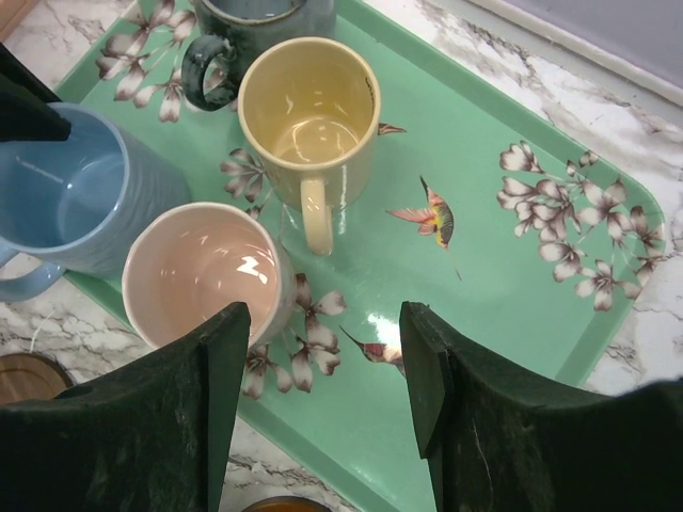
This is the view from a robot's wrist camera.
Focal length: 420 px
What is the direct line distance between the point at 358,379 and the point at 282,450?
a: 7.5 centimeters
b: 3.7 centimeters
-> a
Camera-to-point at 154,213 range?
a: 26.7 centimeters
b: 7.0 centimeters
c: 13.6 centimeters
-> a
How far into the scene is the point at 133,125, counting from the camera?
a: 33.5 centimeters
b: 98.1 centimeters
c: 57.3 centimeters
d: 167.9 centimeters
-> a
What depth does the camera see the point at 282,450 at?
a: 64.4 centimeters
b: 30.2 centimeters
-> b
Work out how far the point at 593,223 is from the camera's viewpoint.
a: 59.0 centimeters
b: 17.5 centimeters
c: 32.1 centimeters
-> c
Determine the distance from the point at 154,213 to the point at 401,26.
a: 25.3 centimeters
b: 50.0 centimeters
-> a
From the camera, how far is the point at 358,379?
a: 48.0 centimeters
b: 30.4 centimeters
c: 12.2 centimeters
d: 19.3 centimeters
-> b
